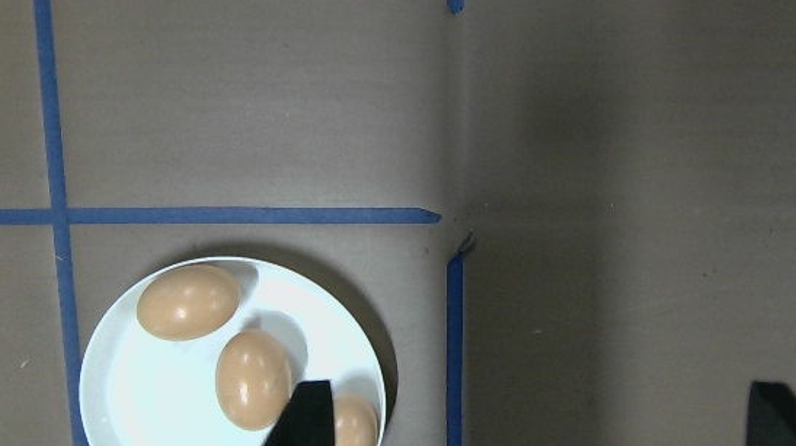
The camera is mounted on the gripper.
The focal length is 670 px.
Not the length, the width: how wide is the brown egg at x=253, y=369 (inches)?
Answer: ~1.6 in
